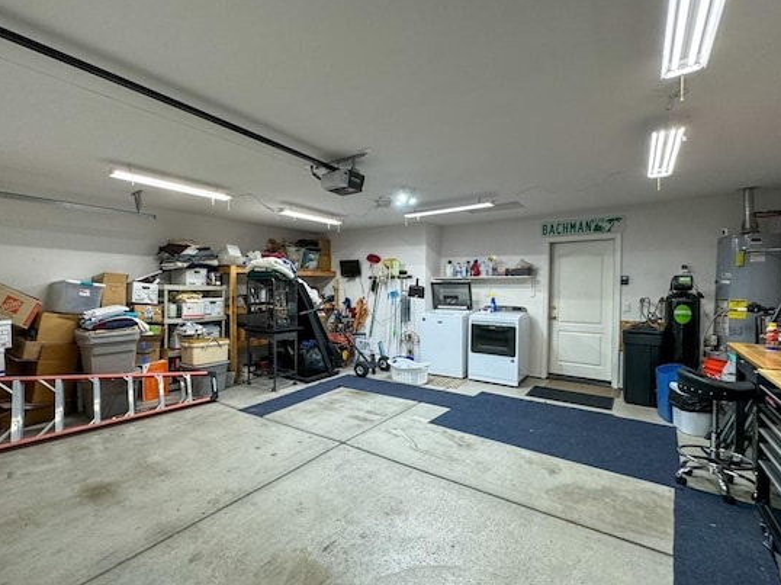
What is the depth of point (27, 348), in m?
3.848
